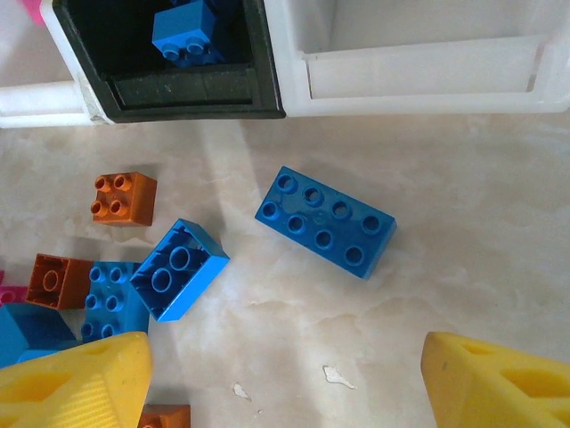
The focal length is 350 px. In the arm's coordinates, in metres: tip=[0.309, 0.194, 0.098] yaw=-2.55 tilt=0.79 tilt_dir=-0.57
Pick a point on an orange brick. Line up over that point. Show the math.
Orange brick: pixel (157, 415)
Where the gripper would land: (352, 332)
Offset right in the image ~ -0.099 m
Offset up in the image ~ -0.042 m
Image right, in the arm's axes = (cos(yaw), sin(yaw)) = (cos(-2.55), sin(-2.55)) = (-0.830, -0.558)
Image up, in the arm's axes = (-sin(yaw), cos(yaw)) = (0.558, -0.830)
Move = offset right * image right + offset up * image up = -0.099 * (-0.830, -0.558) + (-0.042) * (0.558, -0.830) = (0.059, 0.090) m
New position = tip + move = (0.309, 0.194) + (0.059, 0.090) = (0.368, 0.284) m
Distance to move = sqrt(0.059**2 + 0.090**2) = 0.108 m
Lined up before the move (within 0.02 m)? 0.108 >= 0.02, so no
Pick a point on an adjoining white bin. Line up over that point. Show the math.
Adjoining white bin: pixel (354, 57)
Where the gripper would land: (352, 332)
Offset right in the image ~ 0.017 m
Offset up in the image ~ 0.118 m
Image right, in the arm's axes = (cos(yaw), sin(yaw)) = (cos(-2.55), sin(-2.55)) = (-0.830, -0.558)
Image up, in the arm's axes = (-sin(yaw), cos(yaw)) = (0.558, -0.830)
Move = offset right * image right + offset up * image up = 0.017 * (-0.830, -0.558) + 0.118 * (0.558, -0.830) = (0.052, -0.107) m
New position = tip + move = (0.309, 0.194) + (0.052, -0.107) = (0.361, 0.087) m
Distance to move = sqrt(0.052**2 + (-0.107)**2) = 0.119 m
Lined up before the move (within 0.02 m)? 0.119 >= 0.02, so no
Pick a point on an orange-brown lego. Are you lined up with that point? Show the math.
Orange-brown lego: pixel (123, 202)
Where the gripper would land: (352, 332)
Offset right in the image ~ -0.131 m
Offset up in the image ~ 0.074 m
Image right, in the arm's axes = (cos(yaw), sin(yaw)) = (cos(-2.55), sin(-2.55)) = (-0.830, -0.558)
Image up, in the arm's axes = (-sin(yaw), cos(yaw)) = (0.558, -0.830)
Move = offset right * image right + offset up * image up = -0.131 * (-0.830, -0.558) + 0.074 * (0.558, -0.830) = (0.150, 0.012) m
New position = tip + move = (0.309, 0.194) + (0.150, 0.012) = (0.459, 0.206) m
Distance to move = sqrt(0.150**2 + 0.012**2) = 0.150 m
Lined up (within 0.02 m)? 0.150 >= 0.02, so no
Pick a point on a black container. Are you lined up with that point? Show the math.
Black container: pixel (137, 86)
Where the gripper would land: (352, 332)
Offset right in the image ~ -0.110 m
Offset up in the image ~ 0.136 m
Image right, in the arm's axes = (cos(yaw), sin(yaw)) = (cos(-2.55), sin(-2.55)) = (-0.830, -0.558)
Image up, in the arm's axes = (-sin(yaw), cos(yaw)) = (0.558, -0.830)
Move = offset right * image right + offset up * image up = -0.110 * (-0.830, -0.558) + 0.136 * (0.558, -0.830) = (0.167, -0.052) m
New position = tip + move = (0.309, 0.194) + (0.167, -0.052) = (0.476, 0.142) m
Distance to move = sqrt(0.167**2 + (-0.052)**2) = 0.175 m
Lined up (within 0.02 m)? 0.175 >= 0.02, so no
